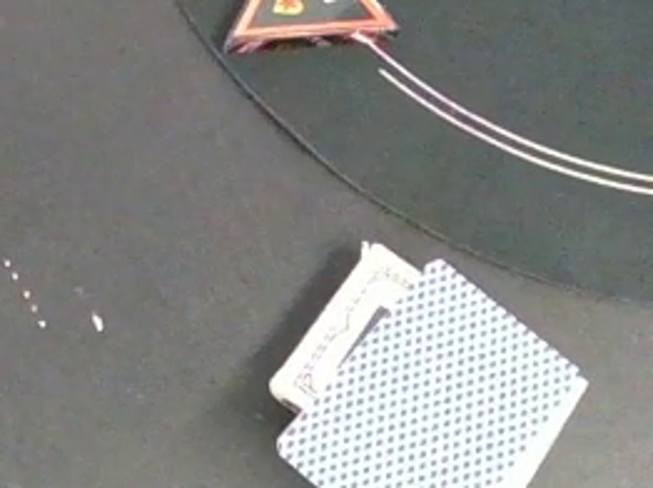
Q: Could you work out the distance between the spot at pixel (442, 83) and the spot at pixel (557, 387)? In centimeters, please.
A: 13.2cm
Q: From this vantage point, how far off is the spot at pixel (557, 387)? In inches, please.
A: 13.0in
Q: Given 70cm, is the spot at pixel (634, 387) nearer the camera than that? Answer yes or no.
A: yes
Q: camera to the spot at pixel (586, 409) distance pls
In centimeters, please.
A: 36.7cm
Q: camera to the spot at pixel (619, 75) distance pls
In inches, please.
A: 15.9in
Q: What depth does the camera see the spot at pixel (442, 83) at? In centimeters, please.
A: 39.5cm
